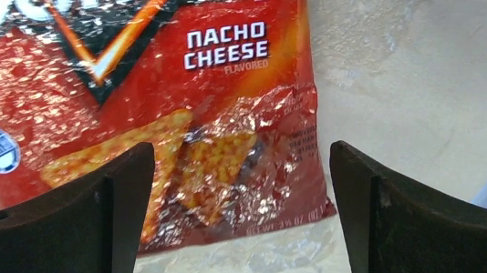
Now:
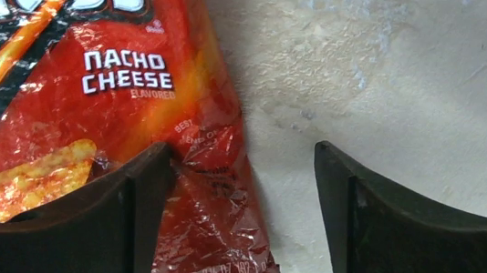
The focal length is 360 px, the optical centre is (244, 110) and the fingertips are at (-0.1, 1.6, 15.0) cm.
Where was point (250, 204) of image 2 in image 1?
[317, 158]
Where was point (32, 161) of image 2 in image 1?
[141, 127]
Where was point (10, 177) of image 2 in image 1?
[121, 141]
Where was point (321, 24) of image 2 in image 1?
[363, 1]
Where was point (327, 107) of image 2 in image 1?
[367, 67]
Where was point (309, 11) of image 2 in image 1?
out of view
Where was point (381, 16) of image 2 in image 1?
out of view
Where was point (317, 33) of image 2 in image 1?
[360, 8]
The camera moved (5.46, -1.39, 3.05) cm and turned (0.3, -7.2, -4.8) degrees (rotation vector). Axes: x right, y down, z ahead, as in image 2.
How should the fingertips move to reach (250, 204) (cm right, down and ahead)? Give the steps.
Same point in image 1: (317, 158)
Lens distortion: small
Without the rotation = (317, 158) rotated by (-0.3, 7.2, 4.8) degrees = (361, 170)
Disparity in x = 361 - 250 = 111 px
Pixels from centre = 361 - 244 = 117 px
Depth = (focal length * move right - pixels from centre * move ahead) / disparity = (360 * 5.46 - 117 * 3.05) / 111 = (1965.6 - 356.85) / 111 = 1608.75 / 111 = 14.5 cm
Right of the camera = (x - centre x) * depth / focal length = (250 - 244) * 14.5 / 360 = 0.2 cm
Down from the camera = (y - centre y) * depth / focal length = (204 - 110) * 14.5 / 360 = 3.8 cm
Offset = (right, down, depth) - fingertips = (0.2, 3.8, 14.5) - (-0.1, 1.6, 15.0) = (0.3, 2.2, -0.5) cm
If I closed now, would that point be between the fingertips? maybe
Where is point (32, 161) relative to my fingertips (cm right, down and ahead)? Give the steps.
Same point in image 1: (141, 127)
Lens distortion: small
Without the rotation = (141, 127) rotated by (-0.3, 7.2, 4.8) degrees = (187, 122)
Disparity in x = 187 - 32 = 155 px
Pixels from centre = 187 - 244 = -57 px
Depth = (focal length * move right - pixels from centre * move ahead) / disparity = (360 * 5.46 - (-57) * 3.05) / 155 = (1965.6 - (-173.85)) / 155 = 2139.45 / 155 = 13.8 cm
Right of the camera = (x - centre x) * depth / focal length = (32 - 244) * 13.8 / 360 = -8.1 cm
Down from the camera = (y - centre y) * depth / focal length = (161 - 110) * 13.8 / 360 = 2.0 cm
Offset = (right, down, depth) - fingertips = (-8.1, 2.0, 13.8) - (-0.1, 1.6, 15.0) = (-8.0, 0.4, -1.2) cm
If I closed now, would that point be between the fingertips? no
